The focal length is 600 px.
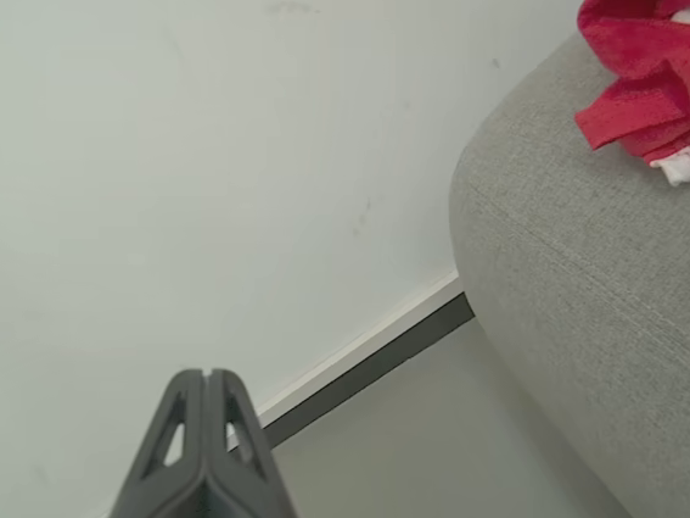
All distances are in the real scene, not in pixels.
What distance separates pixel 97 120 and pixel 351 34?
26.0 cm

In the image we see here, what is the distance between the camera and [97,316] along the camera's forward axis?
0.670 m

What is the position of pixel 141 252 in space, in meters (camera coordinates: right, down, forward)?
(-0.229, -0.010, 0.651)

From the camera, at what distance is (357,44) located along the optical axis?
625 millimetres

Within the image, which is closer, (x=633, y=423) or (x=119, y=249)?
(x=633, y=423)

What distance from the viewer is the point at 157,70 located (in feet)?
1.910

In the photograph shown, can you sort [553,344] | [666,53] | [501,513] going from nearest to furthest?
1. [666,53]
2. [553,344]
3. [501,513]

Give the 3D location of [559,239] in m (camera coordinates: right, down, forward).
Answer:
(0.103, -0.008, 0.326)

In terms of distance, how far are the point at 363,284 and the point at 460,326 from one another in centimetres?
14.7

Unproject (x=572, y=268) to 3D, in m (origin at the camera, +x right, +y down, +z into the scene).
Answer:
(0.106, 0.006, 0.312)

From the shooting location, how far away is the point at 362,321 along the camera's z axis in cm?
76.5

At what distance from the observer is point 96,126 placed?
0.585m

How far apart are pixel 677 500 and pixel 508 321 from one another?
144 millimetres

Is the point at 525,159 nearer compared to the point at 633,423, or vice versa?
the point at 633,423

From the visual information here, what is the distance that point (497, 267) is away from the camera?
0.379 m

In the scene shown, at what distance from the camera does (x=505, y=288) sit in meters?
0.374

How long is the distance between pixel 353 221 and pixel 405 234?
0.066 metres

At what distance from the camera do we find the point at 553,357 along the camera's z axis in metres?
0.337

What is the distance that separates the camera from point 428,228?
73.4 centimetres

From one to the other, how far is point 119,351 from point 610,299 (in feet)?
1.886

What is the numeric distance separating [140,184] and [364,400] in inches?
16.03

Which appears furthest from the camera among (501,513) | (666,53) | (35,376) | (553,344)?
(35,376)
